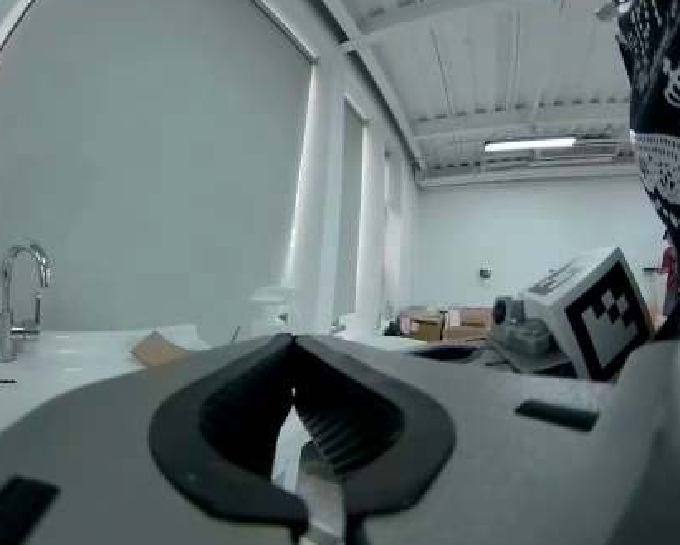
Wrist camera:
**Which is closest to the camera between point (292, 249) and point (239, 199)?**
The closer one is point (239, 199).

**Depth to point (354, 37), please. Measure in m.**
Estimated at 1.38 meters.

**For point (462, 217) and point (387, 35), whose distance to the camera is larger?**
It would be point (462, 217).

**Can you tell how far point (498, 50) is from the camera? Measure in m.**
It's about 1.57 meters away.

